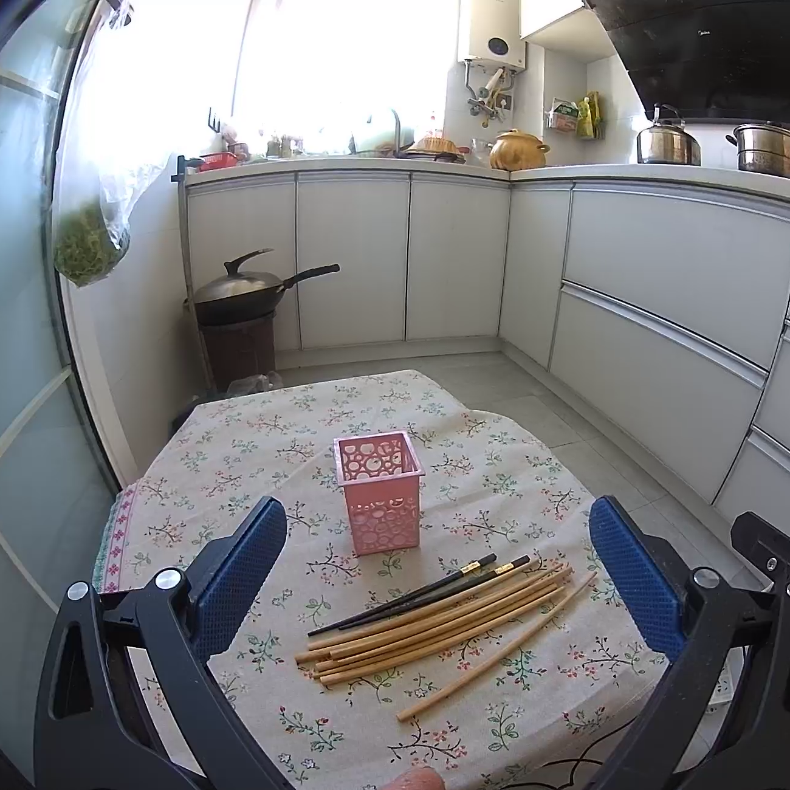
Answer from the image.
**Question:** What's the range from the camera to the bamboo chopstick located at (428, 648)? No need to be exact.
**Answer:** It's 262 millimetres away.

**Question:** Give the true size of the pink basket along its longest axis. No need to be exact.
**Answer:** Approximately 119 millimetres.

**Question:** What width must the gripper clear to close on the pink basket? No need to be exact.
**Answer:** I'd put it at 67 millimetres.

